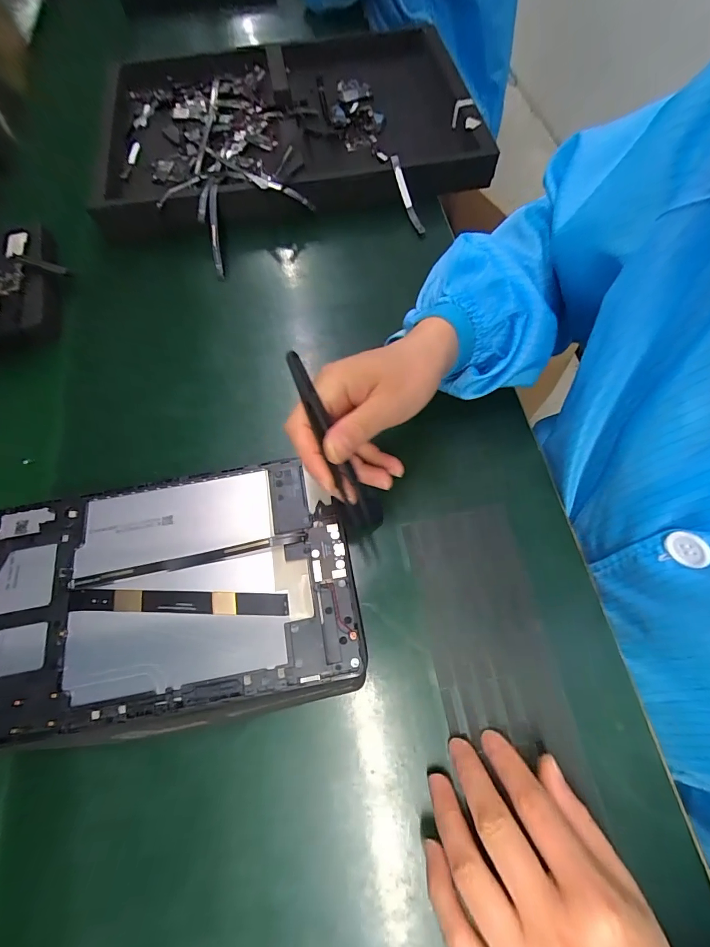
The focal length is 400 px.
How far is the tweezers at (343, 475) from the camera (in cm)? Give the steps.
Edge pixels: (295, 351), (366, 558)
True size across the view ≈ 13.1 cm
Size in pixels = √((366 - 295)² + (558 - 351)²) = 219 px
Depth = focal length · true size / size in pixels = 400 · 13.1 / 219 = 23.9 cm
